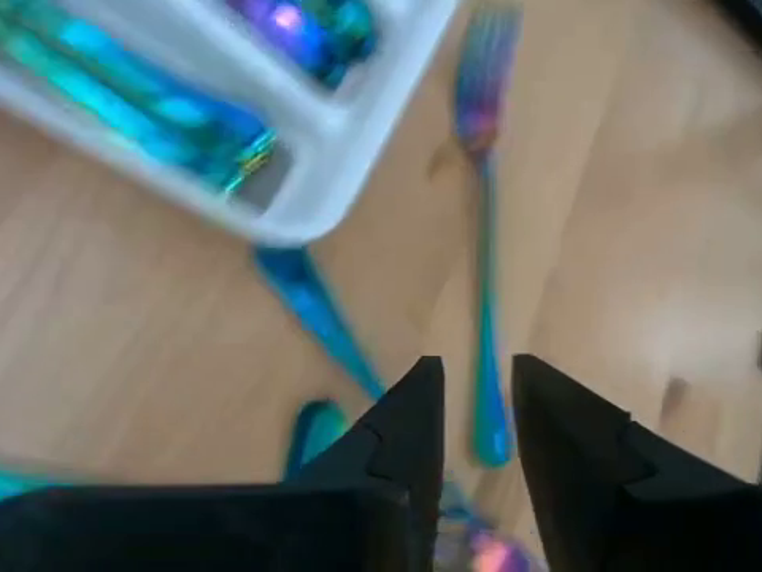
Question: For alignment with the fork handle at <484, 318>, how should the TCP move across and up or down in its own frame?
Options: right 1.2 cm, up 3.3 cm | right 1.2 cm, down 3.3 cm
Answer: right 1.2 cm, down 3.3 cm

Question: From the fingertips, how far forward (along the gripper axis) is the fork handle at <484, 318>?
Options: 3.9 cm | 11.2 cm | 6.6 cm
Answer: 11.2 cm

